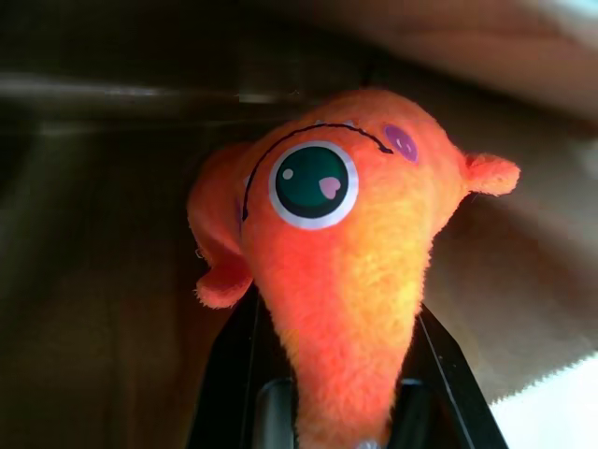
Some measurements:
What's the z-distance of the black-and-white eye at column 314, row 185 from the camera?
6.8 centimetres
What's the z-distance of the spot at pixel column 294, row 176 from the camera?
7.1 centimetres
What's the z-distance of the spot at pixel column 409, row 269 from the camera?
6.6 centimetres
